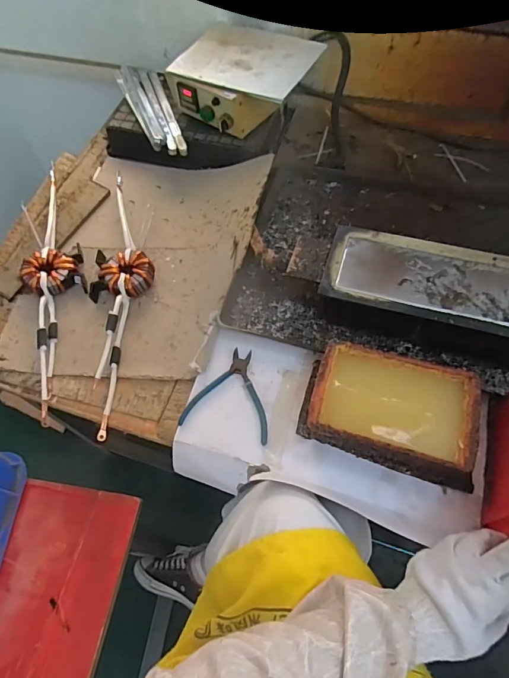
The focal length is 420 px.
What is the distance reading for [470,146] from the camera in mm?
895

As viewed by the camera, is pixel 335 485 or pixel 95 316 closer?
pixel 335 485

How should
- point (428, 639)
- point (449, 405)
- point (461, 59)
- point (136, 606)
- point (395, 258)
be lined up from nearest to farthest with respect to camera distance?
1. point (428, 639)
2. point (449, 405)
3. point (395, 258)
4. point (461, 59)
5. point (136, 606)

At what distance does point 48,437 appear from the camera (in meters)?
1.465

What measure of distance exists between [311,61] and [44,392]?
30.25 inches

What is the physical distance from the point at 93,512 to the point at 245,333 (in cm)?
35.0

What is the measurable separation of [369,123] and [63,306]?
2.442 feet

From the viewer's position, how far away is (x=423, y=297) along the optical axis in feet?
1.943

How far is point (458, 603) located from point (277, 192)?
70.3cm

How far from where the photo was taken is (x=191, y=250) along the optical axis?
788 mm

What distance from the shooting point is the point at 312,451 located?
0.576m

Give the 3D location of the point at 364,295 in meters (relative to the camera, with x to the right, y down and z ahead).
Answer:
(0.157, -0.062, 0.600)

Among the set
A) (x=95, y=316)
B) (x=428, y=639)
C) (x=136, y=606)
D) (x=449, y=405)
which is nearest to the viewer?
(x=428, y=639)

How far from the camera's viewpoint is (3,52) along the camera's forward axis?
117.4cm

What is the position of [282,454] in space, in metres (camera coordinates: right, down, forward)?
(0.037, 0.157, 0.573)

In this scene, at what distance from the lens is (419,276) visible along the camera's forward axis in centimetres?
61.2

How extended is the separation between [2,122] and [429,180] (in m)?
1.234

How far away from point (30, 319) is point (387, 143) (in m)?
0.796

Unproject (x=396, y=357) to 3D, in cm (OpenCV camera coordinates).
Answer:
(19.4, 2.5, 57.5)

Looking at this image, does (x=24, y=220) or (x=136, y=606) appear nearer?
(x=24, y=220)

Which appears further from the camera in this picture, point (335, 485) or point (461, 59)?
point (461, 59)

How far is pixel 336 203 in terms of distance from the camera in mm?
811

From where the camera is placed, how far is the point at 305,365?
63.8 centimetres
